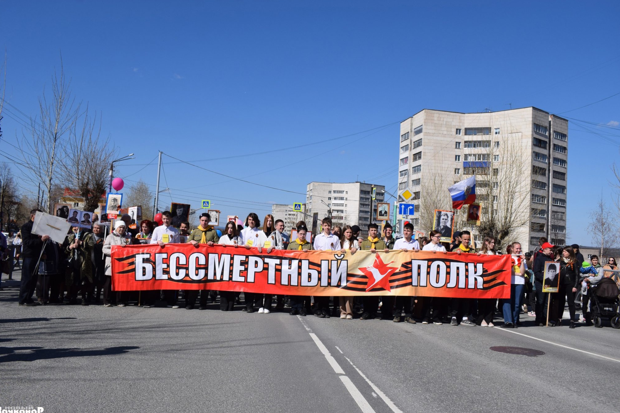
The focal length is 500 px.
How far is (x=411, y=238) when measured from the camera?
1371 cm

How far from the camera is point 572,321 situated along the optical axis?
13145 millimetres

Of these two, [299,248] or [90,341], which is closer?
[90,341]

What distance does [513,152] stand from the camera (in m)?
39.2

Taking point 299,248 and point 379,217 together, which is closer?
point 299,248

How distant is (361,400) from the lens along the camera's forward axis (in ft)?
17.3

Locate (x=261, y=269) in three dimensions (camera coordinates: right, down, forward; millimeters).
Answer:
(-1186, 1553, 12398)

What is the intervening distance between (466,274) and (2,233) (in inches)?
490

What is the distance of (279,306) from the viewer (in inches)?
506

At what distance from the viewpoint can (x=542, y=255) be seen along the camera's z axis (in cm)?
1353

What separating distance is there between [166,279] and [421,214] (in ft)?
154

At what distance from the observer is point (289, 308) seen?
43.7 ft

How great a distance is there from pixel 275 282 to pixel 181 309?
241 cm

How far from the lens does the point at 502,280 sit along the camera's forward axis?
12454 mm

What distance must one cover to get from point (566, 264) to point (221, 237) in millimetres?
9225

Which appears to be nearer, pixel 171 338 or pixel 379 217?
pixel 171 338

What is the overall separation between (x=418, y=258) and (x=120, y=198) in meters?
14.9

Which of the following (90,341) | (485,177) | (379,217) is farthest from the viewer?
(485,177)

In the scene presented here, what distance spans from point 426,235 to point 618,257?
4235 cm

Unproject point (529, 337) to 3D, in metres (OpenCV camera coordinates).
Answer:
(4.60, 2.76, 10.57)

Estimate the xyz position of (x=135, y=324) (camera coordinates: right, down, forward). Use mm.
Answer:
(-3307, 2232, 9498)

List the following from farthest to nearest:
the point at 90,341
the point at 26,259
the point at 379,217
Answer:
the point at 379,217 → the point at 26,259 → the point at 90,341

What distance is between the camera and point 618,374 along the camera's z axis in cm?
720
